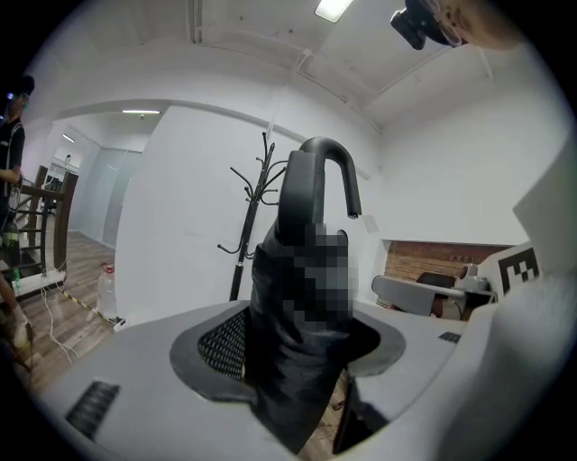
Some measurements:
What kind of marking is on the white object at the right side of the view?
It has a black-and-white square marker pattern, like a fiducial tag.

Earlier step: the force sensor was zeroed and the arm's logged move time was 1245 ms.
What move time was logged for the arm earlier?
The logged move time was 1245 ms.

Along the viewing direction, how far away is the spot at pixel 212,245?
97.1cm

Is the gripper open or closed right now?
I can't tell for sure, because no gripper jaws are clearly visible in this view.

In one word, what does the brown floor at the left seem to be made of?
Wood

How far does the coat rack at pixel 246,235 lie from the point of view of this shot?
76.0cm

